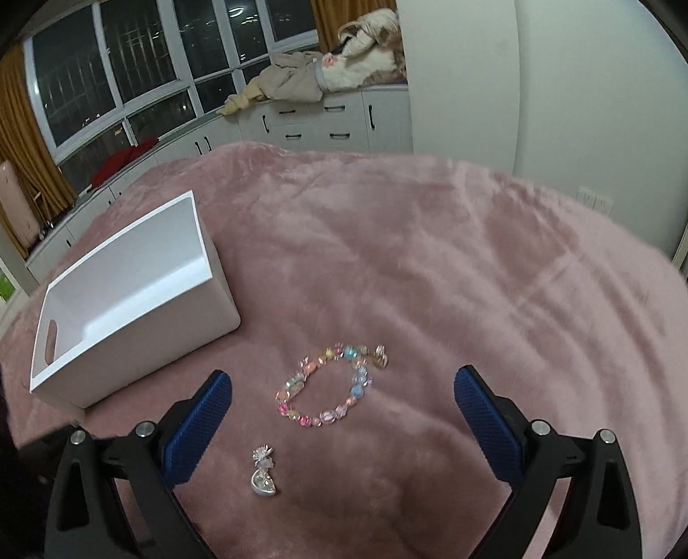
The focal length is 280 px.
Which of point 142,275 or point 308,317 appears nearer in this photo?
point 308,317

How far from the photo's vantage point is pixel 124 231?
0.904ft

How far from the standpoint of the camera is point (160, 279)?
1.134ft

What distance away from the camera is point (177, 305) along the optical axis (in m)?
0.207

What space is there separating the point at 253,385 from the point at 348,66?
1.415 meters

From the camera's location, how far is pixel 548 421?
5.33 inches

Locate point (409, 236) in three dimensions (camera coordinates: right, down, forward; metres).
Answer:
(0.071, -0.046, 0.289)

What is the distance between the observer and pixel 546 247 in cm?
24.9

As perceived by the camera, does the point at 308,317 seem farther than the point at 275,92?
No

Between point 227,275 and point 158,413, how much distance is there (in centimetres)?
19.3

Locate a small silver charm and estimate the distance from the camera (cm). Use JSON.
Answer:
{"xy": [264, 473], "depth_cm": 16.8}

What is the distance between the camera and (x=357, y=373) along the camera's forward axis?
0.214 m

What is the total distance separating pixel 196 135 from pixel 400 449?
1999 mm

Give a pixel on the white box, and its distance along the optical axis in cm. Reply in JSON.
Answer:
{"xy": [155, 338], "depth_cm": 21.8}

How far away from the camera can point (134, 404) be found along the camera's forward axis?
217 millimetres

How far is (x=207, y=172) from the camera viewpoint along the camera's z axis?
53.7cm

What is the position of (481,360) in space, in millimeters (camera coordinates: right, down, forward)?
(105, 61, 184)

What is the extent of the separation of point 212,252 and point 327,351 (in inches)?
6.90

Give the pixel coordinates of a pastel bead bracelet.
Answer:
[330,387]

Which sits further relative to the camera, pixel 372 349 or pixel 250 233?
pixel 250 233
